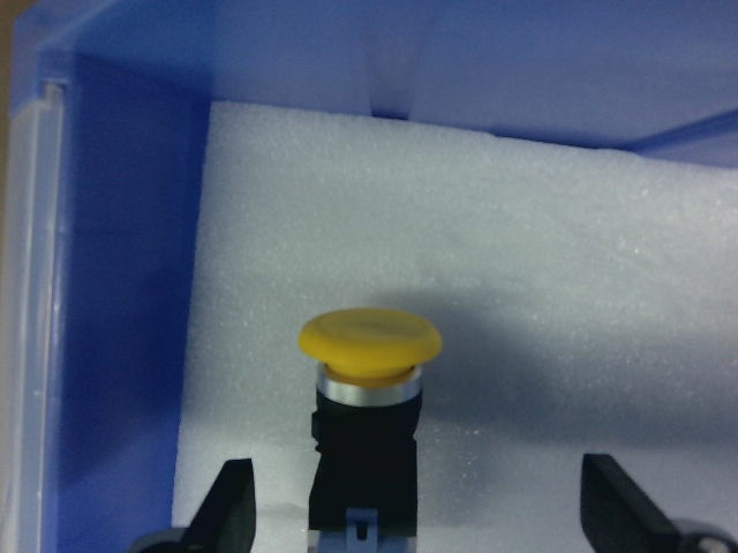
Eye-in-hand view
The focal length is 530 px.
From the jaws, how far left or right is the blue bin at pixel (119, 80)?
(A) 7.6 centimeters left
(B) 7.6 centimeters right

A

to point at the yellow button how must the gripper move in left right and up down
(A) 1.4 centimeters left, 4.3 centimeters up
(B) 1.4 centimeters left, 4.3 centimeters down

A

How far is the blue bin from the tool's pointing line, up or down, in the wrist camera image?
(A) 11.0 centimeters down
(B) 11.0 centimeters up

B

